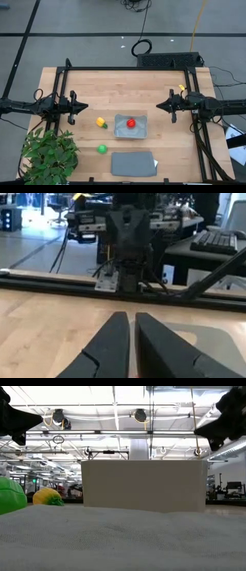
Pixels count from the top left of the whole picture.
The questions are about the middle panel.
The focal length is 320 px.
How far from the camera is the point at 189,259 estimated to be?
1088mm

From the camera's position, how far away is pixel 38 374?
0.443m

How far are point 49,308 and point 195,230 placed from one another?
1047 millimetres

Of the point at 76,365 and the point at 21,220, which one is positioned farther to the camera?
the point at 21,220

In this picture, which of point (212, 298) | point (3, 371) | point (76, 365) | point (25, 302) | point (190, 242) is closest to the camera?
point (76, 365)

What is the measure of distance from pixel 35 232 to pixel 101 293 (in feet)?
15.292

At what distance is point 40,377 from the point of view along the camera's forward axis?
439mm

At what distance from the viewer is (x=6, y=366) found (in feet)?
1.486

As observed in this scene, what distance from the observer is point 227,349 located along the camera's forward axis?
0.428 m

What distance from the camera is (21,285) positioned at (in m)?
0.770

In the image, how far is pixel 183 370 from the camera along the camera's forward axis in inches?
2.69

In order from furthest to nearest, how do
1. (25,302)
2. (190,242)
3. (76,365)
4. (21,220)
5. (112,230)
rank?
(21,220) > (190,242) > (25,302) > (112,230) > (76,365)

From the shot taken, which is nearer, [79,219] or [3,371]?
[3,371]

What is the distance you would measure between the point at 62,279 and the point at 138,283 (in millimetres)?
205

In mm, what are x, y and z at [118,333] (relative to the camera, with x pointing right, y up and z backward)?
(-1, -13, -88)

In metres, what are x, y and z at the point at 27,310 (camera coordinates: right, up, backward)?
(-0.198, -0.052, -0.651)

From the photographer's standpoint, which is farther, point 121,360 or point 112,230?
point 112,230

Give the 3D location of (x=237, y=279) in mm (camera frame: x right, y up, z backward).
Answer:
(381, 22, -1084)

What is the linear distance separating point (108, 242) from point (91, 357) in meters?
0.486

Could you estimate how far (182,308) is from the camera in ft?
2.469

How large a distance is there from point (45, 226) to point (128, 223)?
4.950m

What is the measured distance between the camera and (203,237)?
4.078 feet

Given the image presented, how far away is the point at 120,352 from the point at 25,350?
1.511ft
